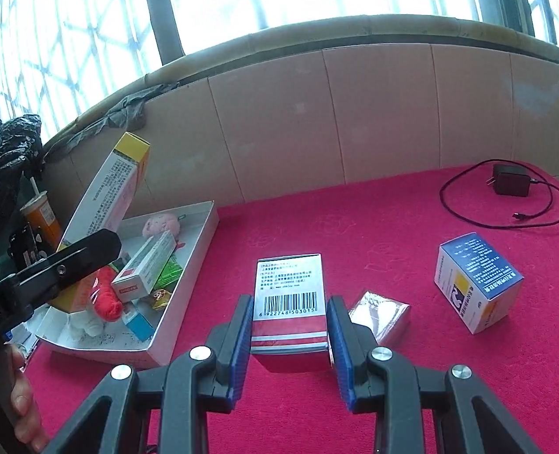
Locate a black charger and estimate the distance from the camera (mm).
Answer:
[512,180], 318 mm

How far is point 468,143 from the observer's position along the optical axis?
426 millimetres

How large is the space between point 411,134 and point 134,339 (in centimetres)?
54.7

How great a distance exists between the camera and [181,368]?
69 millimetres

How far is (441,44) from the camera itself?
1.106 ft

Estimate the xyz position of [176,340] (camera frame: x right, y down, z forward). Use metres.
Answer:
(-0.119, 0.129, 0.275)

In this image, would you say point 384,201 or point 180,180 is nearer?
point 384,201

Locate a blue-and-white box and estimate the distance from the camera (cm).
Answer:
[479,281], 17.9 cm

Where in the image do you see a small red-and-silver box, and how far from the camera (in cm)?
(288, 299), 11.2 cm

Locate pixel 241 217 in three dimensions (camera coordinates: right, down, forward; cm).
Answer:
(-6.7, -1.7, 48.4)

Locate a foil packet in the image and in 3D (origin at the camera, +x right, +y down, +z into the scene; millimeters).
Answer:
(380,314), at (89, 78, 220)

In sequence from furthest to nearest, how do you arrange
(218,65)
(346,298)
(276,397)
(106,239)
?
(218,65) > (346,298) > (276,397) > (106,239)

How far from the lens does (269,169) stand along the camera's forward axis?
0.494m

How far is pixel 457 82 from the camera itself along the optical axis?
1.206ft

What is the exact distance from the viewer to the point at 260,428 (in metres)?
0.176

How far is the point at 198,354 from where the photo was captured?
0.076m

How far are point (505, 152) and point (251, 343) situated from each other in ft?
2.063

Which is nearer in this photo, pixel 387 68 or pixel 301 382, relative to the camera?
pixel 301 382

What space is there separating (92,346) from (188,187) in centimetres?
35.1

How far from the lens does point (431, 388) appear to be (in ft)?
0.193

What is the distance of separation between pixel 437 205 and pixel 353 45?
0.963ft
